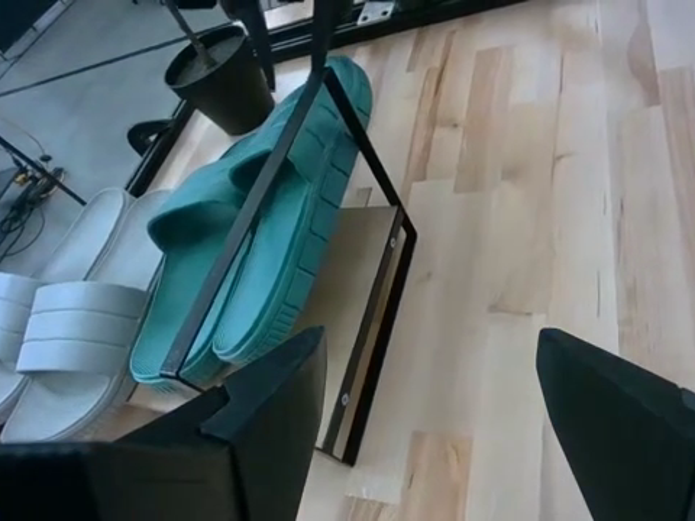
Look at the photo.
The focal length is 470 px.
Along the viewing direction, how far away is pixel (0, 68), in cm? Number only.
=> 475.3
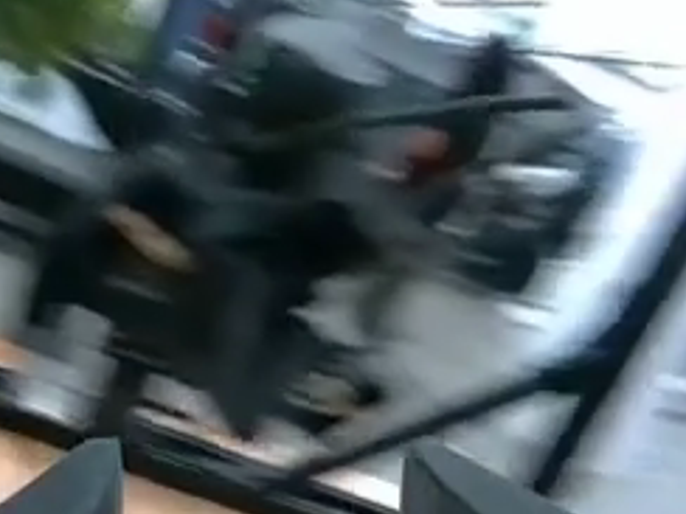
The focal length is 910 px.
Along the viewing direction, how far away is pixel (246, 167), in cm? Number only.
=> 43.7
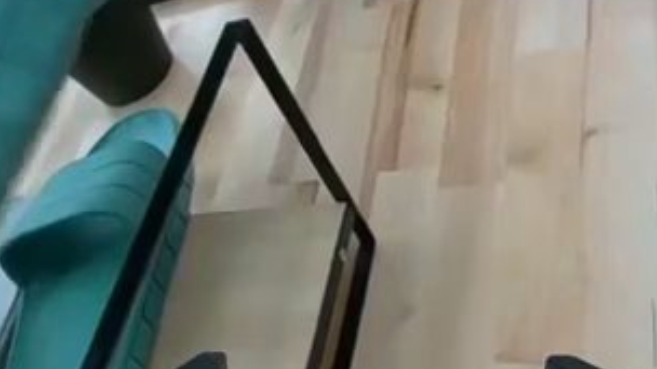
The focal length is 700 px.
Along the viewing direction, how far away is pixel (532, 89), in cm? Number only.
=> 47.2
